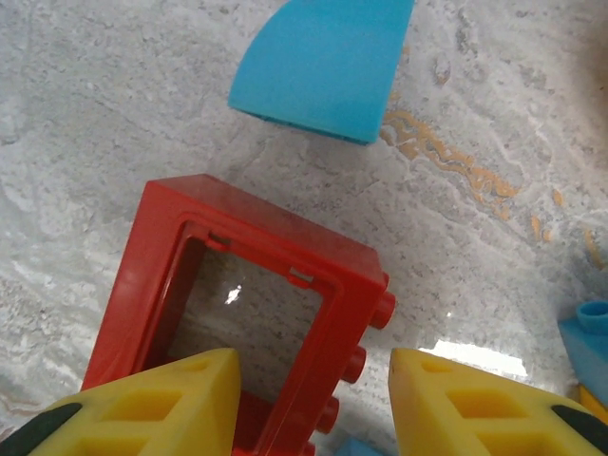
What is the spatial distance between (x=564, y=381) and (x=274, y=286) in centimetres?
9.2

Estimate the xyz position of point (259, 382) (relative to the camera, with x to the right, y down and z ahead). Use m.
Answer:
(-0.016, 0.051, 0.123)

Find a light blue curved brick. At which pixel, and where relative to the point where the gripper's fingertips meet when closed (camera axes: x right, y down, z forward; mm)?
[323,63], offset (2, -67, -21)

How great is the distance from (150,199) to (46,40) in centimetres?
7.2

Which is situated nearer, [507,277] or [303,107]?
[303,107]

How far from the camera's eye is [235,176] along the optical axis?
0.364 ft

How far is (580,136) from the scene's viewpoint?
98mm

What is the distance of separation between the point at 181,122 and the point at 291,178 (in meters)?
0.036

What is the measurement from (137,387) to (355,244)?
0.208 ft

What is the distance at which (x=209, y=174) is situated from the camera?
11.2cm

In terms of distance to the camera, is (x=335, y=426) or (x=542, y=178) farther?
(x=335, y=426)

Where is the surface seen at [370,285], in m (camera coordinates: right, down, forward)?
(0.013, 0.012, 0.080)

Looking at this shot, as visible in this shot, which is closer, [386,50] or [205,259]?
[386,50]

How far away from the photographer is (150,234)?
0.274ft

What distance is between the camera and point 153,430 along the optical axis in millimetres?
57

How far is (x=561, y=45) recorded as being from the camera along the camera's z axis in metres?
0.094

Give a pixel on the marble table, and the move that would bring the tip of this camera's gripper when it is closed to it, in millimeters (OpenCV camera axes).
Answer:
(495, 114), offset (49, -66, 7)

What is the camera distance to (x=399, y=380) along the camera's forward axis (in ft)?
0.270

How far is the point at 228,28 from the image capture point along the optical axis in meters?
0.103
